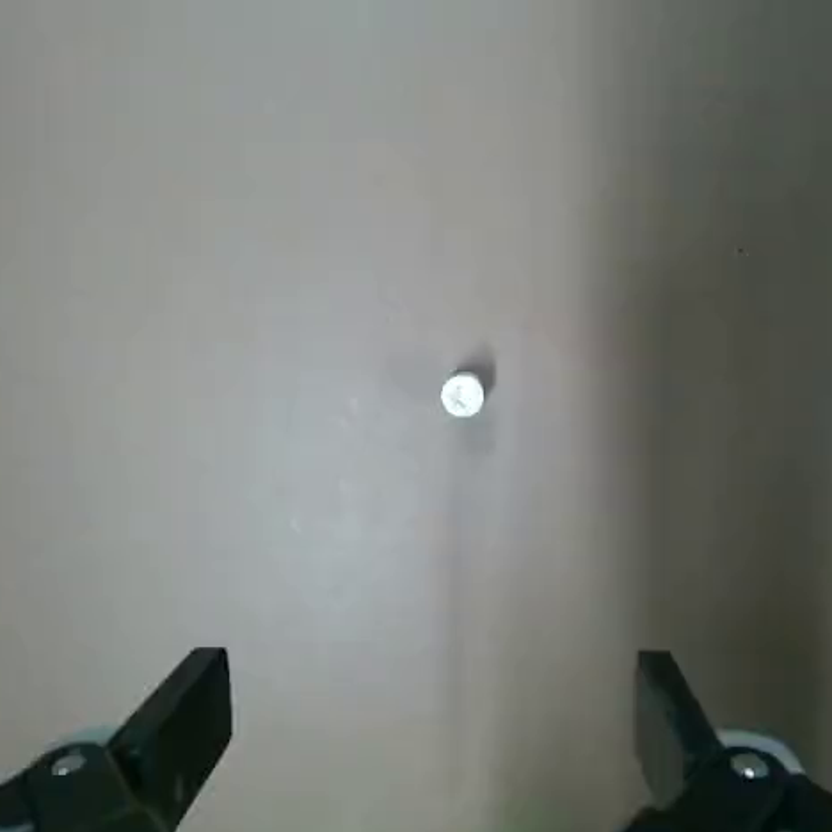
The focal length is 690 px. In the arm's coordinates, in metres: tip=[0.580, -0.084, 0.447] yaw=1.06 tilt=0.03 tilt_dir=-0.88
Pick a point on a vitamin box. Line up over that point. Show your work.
Vitamin box: at (463, 393)
Where the gripper would land: (479, 414)
Offset right in the image ≈ -0.011 m
Offset up in the image ≈ 0.022 m
Image right, in the arm's axes = (cos(yaw), sin(yaw)) = (cos(1.06), sin(1.06)) = (0.489, 0.872)
Image up, in the arm's axes = (-sin(yaw), cos(yaw)) = (-0.872, 0.489)
Move = offset right × image right + offset up × image up = -0.011 × (0.489, 0.872) + 0.022 × (-0.872, 0.489) = (-0.025, 0.001) m
Target = tip + move = (0.580, -0.084) + (-0.025, 0.001) = (0.555, -0.083) m
Length of the move = √((-0.025)² + 0.001²) = 0.025 m
Lined up already (within 0.02 m)? 0.025 ≥ 0.02, so no
